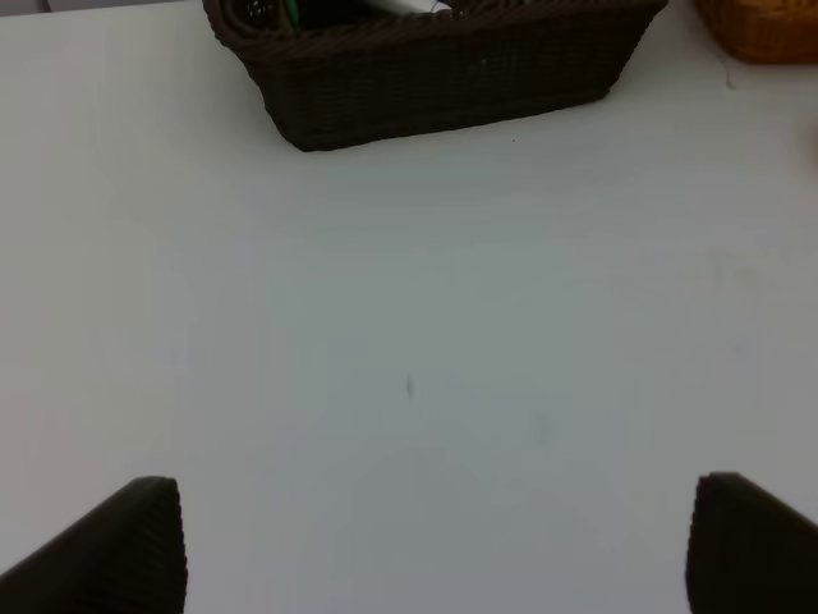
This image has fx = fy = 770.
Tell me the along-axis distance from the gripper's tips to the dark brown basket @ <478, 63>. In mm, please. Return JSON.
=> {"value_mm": 408}
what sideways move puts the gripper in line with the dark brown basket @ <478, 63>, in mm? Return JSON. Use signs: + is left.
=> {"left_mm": -38}
